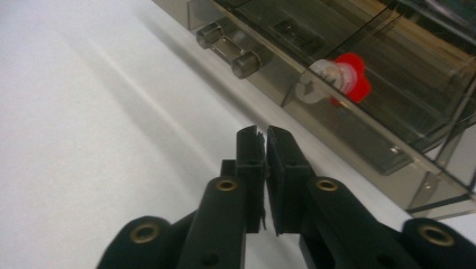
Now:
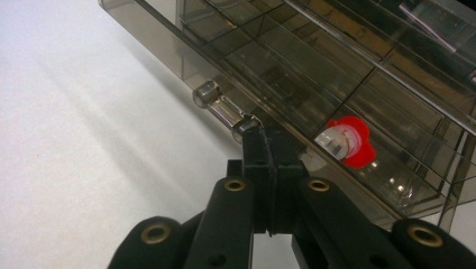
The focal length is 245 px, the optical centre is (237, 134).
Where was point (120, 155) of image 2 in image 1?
[137, 109]
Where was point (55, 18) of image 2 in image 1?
out of view
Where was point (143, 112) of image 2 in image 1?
[156, 74]
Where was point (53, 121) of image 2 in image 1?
[76, 80]
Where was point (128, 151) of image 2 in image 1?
[144, 106]
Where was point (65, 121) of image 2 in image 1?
[87, 80]
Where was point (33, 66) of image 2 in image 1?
[56, 34]
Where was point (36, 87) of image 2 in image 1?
[60, 52]
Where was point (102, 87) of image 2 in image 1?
[119, 53]
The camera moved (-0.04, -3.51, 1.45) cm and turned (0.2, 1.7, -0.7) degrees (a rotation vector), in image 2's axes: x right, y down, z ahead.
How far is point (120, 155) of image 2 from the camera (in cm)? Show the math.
Match in image 1: (137, 109)
Lens distortion: small
With the camera's turn undone = (137, 109) rotated by (-0.2, -1.7, 0.7) degrees = (129, 108)
Shift in y = 108 - 155 = -47 px
Pixels from centre = 108 - 134 = -26 px
Depth = (focal length * move down - pixels from centre * move ahead) / shift = (245 * (-3.51) - (-26) * 1.45) / (-47) = (-859.95 - (-37.7)) / (-47) = -822.25 / (-47) = 17.5 cm
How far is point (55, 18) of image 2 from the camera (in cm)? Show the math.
Match in image 1: out of view, so can't triangulate
Depth by eye ~ 22.8 cm
